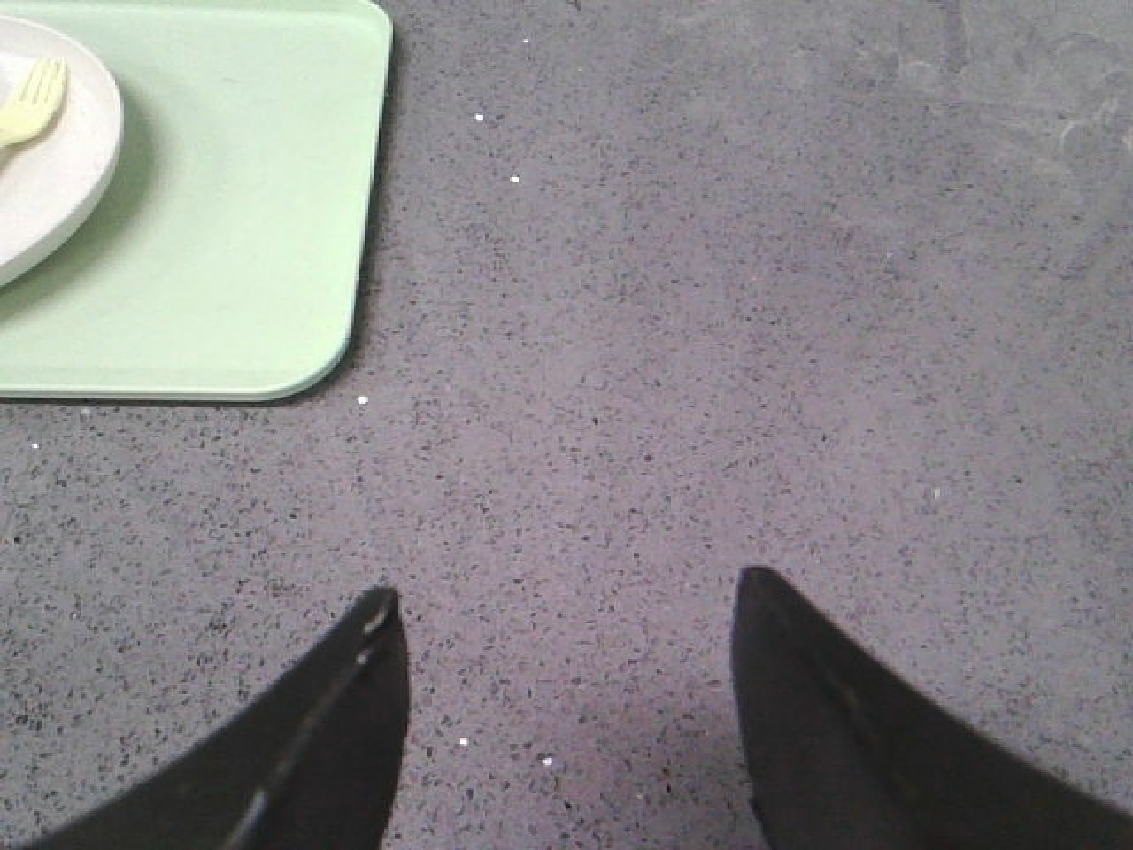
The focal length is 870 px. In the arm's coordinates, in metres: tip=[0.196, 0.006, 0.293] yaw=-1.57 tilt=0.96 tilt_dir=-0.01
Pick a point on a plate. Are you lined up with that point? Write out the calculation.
Plate: at (53, 176)
Going straight down, the gripper lands at: (576, 849)
Error right in the image ≈ -0.238 m
Error up in the image ≈ 0.282 m
Image right, in the arm's axes = (cos(yaw), sin(yaw)) = (cos(-1.57), sin(-1.57)) = (0.001, -1.000)
Image up, in the arm's axes = (-sin(yaw), cos(yaw)) = (1.000, 0.001)
Move = error right × image right + error up × image up = -0.238 × (0.001, -1.000) + 0.282 × (1.000, 0.001) = (0.282, 0.238) m
New position = tip + move = (0.196, 0.006) + (0.282, 0.238) = (0.478, 0.244) m
Length of the move = √(0.282² + 0.238²) = 0.369 m
Lined up (within 0.02 m)? 0.369 ≥ 0.02, so no
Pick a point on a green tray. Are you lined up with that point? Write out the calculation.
Green tray: at (206, 284)
Going straight down, the gripper lands at: (576, 849)
Error right in the image ≈ -0.157 m
Error up in the image ≈ 0.220 m
Image right, in the arm's axes = (cos(yaw), sin(yaw)) = (cos(-1.57), sin(-1.57)) = (0.001, -1.000)
Image up, in the arm's axes = (-sin(yaw), cos(yaw)) = (1.000, 0.001)
Move = error right × image right + error up × image up = -0.157 × (0.001, -1.000) + 0.220 × (1.000, 0.001) = (0.220, 0.157) m
New position = tip + move = (0.196, 0.006) + (0.220, 0.157) = (0.416, 0.163) m
Length of the move = √(0.220² + 0.157²) = 0.270 m
Lined up (within 0.02 m)? 0.270 ≥ 0.02, so no
